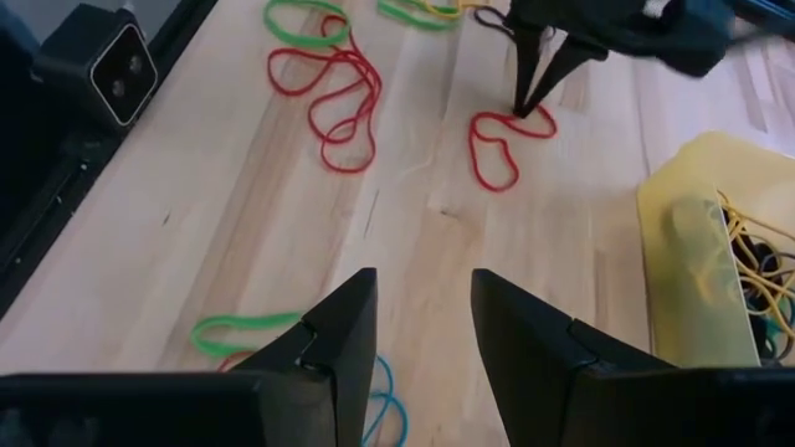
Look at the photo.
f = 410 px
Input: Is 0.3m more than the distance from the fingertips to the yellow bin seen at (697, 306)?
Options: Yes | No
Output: Yes
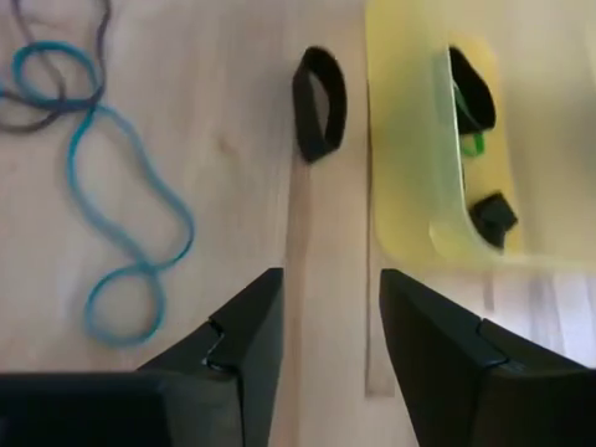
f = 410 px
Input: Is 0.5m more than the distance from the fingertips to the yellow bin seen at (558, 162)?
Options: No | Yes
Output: Yes
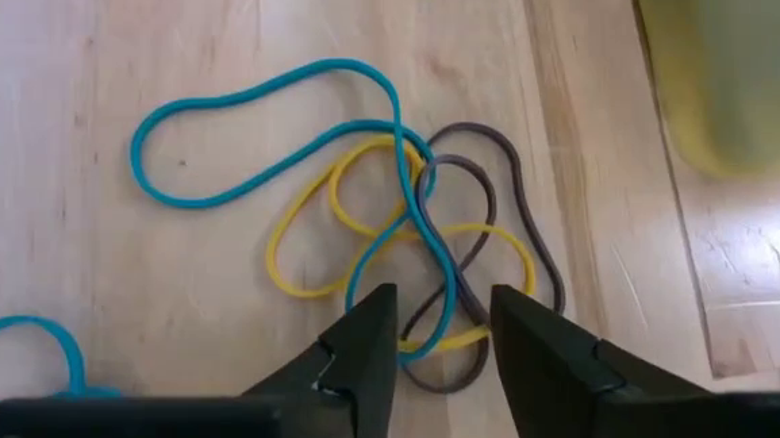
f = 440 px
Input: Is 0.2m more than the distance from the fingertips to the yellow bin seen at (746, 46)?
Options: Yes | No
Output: Yes
